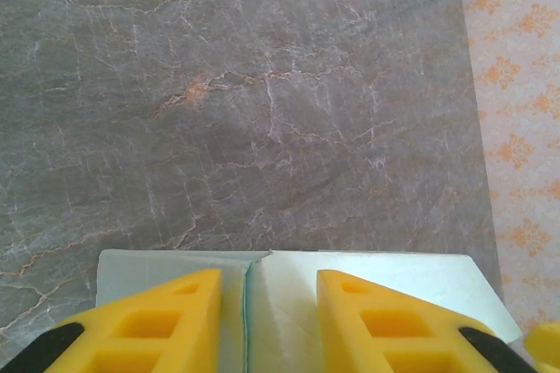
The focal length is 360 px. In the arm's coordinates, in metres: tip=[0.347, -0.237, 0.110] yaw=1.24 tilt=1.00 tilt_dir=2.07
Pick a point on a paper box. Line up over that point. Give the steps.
Paper box: pixel (282, 329)
Going straight down, the gripper lands at: (268, 287)
Offset right in the image ≈ -0.002 m
Offset up in the image ≈ -0.008 m
Image right, in the arm's axes = (cos(yaw), sin(yaw)) = (cos(1.24), sin(1.24)) = (0.325, 0.946)
Image up, in the arm's axes = (-sin(yaw), cos(yaw)) = (-0.946, 0.325)
Move = offset right × image right + offset up × image up = -0.002 × (0.325, 0.946) + (-0.008) × (-0.946, 0.325) = (0.007, -0.004) m
New position = tip + move = (0.347, -0.237) + (0.007, -0.004) = (0.354, -0.241) m
Length of the move = √(0.007² + (-0.004)²) = 0.008 m
Lined up already (within 0.02 m)? 0.008 < 0.02, so yes
